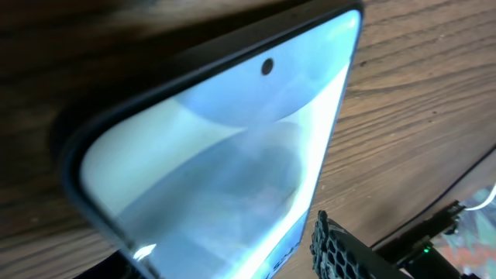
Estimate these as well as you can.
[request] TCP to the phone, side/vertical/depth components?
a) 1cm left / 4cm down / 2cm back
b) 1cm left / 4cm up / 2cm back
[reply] b) 1cm left / 4cm up / 2cm back
